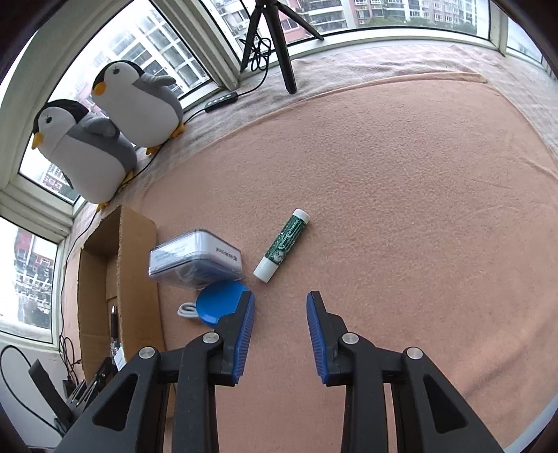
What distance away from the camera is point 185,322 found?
0.688ft

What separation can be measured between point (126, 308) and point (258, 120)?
0.958ft

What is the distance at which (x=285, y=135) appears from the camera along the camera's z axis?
0.248 m

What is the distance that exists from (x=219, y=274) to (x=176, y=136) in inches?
12.88

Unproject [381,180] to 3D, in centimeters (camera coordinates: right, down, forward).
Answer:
(9.9, -6.0, 18.7)

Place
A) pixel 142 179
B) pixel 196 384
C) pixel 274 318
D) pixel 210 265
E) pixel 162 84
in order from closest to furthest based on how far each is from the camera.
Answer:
pixel 196 384 < pixel 210 265 < pixel 274 318 < pixel 162 84 < pixel 142 179

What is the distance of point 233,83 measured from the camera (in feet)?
1.082

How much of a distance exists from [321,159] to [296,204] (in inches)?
2.34

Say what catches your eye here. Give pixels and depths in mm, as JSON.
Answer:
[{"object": "blanket", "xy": [400, 174], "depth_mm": 182}, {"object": "green-white tube", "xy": [284, 244], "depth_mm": 185}]

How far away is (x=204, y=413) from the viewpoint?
0.042 m

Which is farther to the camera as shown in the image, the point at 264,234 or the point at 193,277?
the point at 264,234

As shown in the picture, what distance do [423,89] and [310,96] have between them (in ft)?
0.582

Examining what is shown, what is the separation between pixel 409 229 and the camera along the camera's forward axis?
164 millimetres

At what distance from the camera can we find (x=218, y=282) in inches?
7.63

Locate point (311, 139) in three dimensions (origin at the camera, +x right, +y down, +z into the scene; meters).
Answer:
(0.037, -0.120, 0.231)

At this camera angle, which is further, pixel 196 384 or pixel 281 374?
pixel 281 374

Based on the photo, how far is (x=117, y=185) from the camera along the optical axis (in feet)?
1.174

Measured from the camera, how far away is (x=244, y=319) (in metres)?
0.093
